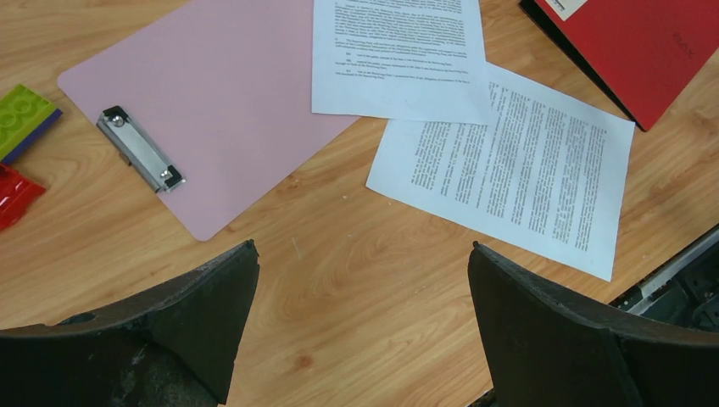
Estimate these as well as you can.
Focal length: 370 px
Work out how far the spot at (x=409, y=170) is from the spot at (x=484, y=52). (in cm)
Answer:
19 centimetres
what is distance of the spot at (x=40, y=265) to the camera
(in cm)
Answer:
31 centimetres
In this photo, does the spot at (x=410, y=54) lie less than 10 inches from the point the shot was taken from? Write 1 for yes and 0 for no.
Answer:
0
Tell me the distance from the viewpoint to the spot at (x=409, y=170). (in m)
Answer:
0.40 metres
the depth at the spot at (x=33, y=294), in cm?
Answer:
31 centimetres
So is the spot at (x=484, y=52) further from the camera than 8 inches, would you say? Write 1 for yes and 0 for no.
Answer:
1
